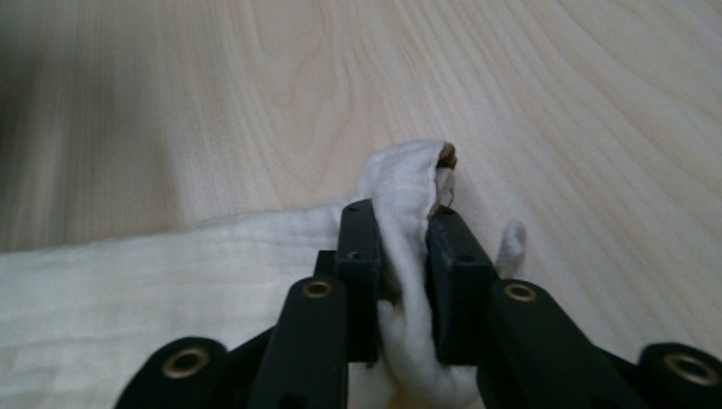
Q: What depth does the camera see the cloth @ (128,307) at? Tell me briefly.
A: Around 8.5 centimetres.
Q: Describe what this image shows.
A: A black two-finger gripper is pinching a bunched-up part of a white cloth on a light wood-grain surface.
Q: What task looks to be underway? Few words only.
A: Grasping or moving a white cloth
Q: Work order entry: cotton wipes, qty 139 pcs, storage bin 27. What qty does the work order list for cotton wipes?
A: The work order lists 139 pcs of cotton wipes.
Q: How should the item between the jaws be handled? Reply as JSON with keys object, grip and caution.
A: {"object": "white cloth", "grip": "pinch a gathered fold firmly", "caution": "lift slowly so it doesn't slip or snag"}
